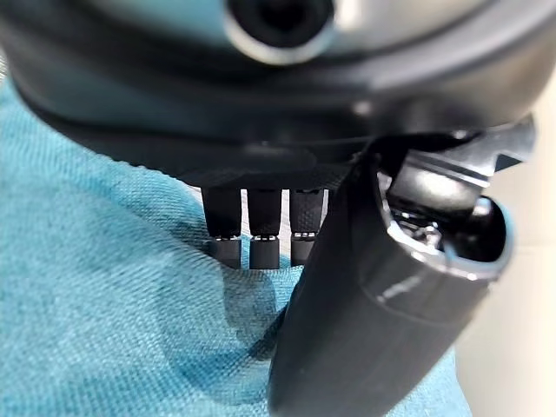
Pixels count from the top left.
lens-to-point (84, 146) distance = 6.7 centimetres
lens-to-point (331, 361) distance = 7.4 centimetres
lens-to-point (354, 135) distance = 5.8 centimetres
lens-to-point (332, 314) distance = 6.9 centimetres
lens-to-point (220, 201) distance = 11.6 centimetres
lens-to-point (15, 321) distance = 8.8 centimetres
camera-to-point (522, 102) distance = 5.5 centimetres
